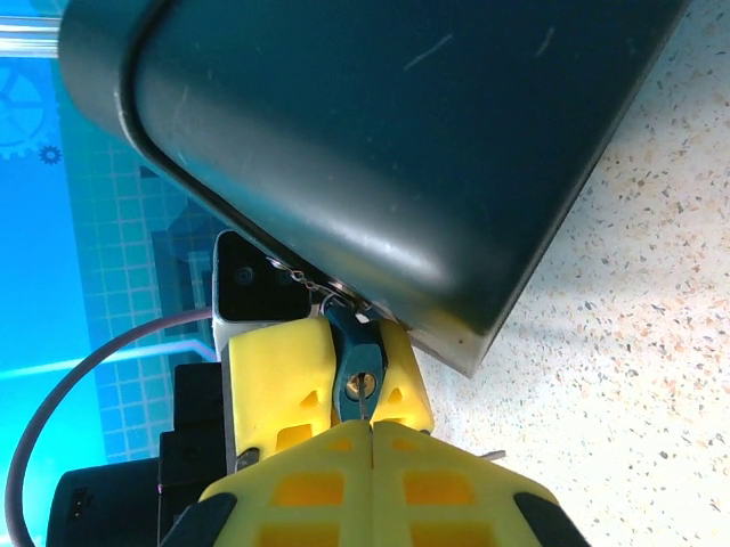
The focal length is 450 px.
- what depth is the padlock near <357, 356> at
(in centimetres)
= 11.7
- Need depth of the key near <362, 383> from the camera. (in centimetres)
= 12.1
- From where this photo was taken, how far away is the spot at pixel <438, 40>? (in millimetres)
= 66
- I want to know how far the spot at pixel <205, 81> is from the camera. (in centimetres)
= 8.2
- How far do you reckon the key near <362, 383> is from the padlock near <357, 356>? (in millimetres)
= 9
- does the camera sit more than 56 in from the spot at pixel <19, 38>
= no
